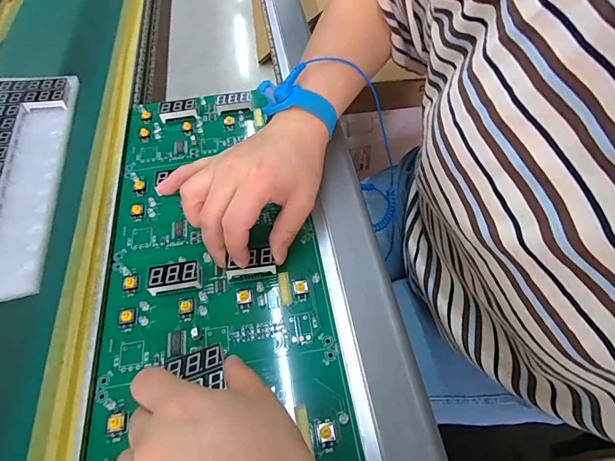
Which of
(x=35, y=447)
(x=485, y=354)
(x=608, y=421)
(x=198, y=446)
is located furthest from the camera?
(x=485, y=354)

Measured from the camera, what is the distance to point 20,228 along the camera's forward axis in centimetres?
32.0

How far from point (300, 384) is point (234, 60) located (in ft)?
1.894

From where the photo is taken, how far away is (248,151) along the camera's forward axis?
286mm

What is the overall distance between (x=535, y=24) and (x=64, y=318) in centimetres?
34.9

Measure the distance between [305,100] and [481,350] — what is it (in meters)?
0.238

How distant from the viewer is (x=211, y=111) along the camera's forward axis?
42.0 centimetres

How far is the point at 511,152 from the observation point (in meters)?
0.222

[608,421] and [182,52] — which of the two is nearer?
[608,421]

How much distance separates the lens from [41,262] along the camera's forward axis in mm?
305

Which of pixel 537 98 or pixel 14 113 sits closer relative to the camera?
pixel 537 98

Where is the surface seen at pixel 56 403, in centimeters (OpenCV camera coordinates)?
(-16.1, 11.1, 25.0)

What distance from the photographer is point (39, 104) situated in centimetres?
39.9

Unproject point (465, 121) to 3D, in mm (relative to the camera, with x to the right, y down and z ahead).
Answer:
(101, -69, 247)

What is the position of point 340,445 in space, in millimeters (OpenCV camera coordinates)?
(21, 133, 241)

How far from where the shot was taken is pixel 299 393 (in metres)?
0.261

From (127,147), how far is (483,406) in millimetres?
448

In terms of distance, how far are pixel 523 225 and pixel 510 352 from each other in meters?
0.112

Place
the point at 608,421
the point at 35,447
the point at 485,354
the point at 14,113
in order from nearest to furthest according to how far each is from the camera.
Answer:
the point at 608,421
the point at 35,447
the point at 485,354
the point at 14,113

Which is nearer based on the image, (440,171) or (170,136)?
(440,171)

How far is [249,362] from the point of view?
27.3cm

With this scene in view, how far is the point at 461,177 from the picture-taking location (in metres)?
0.254

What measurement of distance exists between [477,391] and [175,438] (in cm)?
32.9
